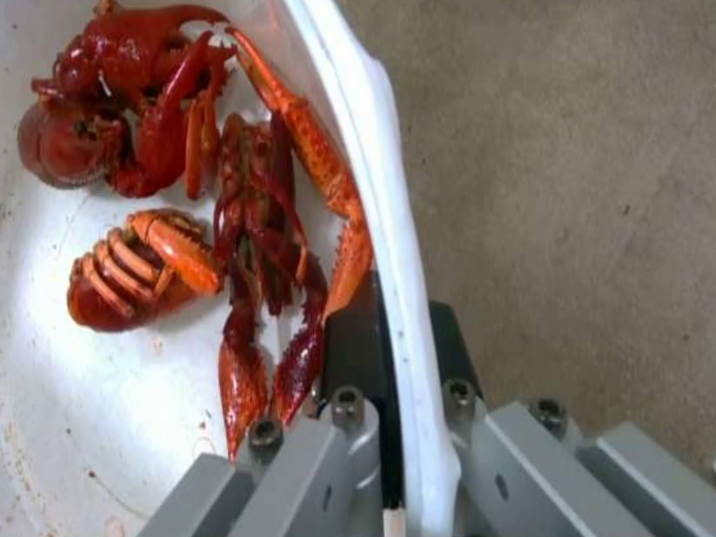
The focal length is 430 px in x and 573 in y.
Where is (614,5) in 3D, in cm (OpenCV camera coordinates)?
(35.6, -27.4, 59.4)

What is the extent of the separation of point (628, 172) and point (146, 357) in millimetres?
660

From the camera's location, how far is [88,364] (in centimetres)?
19.9

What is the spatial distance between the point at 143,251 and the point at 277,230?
61 millimetres

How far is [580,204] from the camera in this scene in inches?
25.42

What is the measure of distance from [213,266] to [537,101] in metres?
0.60

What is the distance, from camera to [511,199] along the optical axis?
67.5 cm

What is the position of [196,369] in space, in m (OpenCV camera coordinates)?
(-0.073, 0.034, 0.192)

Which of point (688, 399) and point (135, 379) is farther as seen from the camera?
point (688, 399)

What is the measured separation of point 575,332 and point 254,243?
2.106 feet

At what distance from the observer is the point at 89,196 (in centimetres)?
19.3

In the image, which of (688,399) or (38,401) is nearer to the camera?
(38,401)

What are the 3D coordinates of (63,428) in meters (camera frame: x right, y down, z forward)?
(-0.140, 0.057, 0.200)

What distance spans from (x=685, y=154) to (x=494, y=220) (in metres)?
0.26

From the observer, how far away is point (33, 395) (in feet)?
0.65

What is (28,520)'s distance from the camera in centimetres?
18.9

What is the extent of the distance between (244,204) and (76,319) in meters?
0.09

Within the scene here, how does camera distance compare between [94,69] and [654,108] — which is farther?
[654,108]

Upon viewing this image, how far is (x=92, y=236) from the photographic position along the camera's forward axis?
194 mm

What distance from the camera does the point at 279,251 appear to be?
0.16m

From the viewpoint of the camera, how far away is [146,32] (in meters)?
0.17
